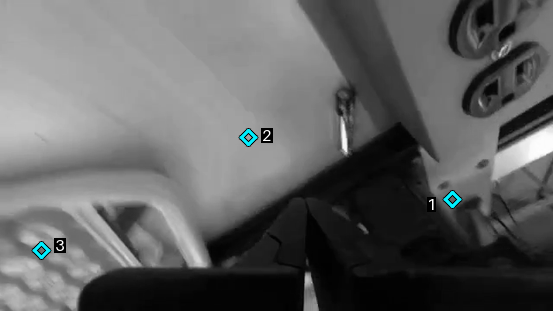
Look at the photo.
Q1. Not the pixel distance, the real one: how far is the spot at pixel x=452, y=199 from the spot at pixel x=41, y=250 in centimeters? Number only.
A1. 27.6

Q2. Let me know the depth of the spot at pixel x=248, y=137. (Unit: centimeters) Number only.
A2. 15.6

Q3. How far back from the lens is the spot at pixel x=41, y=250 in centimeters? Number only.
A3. 13.7

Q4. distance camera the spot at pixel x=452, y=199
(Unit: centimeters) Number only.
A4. 22.8

